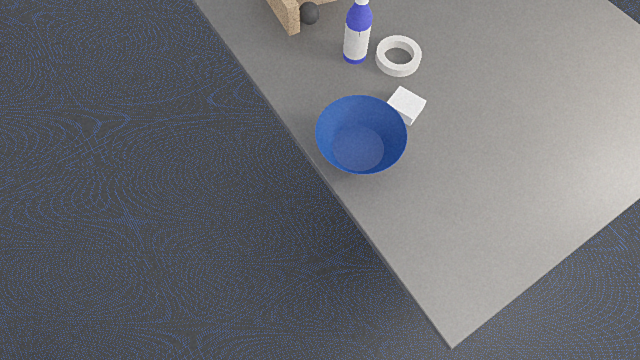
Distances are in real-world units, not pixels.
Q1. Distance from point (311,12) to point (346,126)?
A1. about 328mm

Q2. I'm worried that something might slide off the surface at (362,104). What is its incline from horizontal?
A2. about 61°

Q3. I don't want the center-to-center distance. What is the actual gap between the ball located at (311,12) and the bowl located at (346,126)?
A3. about 282mm

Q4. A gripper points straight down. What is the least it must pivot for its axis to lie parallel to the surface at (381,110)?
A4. about 29°

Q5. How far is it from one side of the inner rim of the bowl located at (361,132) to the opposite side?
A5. about 194mm

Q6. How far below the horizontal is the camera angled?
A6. about 66°

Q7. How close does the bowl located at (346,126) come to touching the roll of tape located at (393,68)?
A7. about 140mm

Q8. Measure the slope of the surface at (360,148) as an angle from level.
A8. about 0°

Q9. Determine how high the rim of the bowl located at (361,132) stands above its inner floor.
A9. about 65mm

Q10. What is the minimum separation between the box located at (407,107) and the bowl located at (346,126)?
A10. about 42mm

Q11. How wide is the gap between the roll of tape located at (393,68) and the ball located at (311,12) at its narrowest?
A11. about 174mm

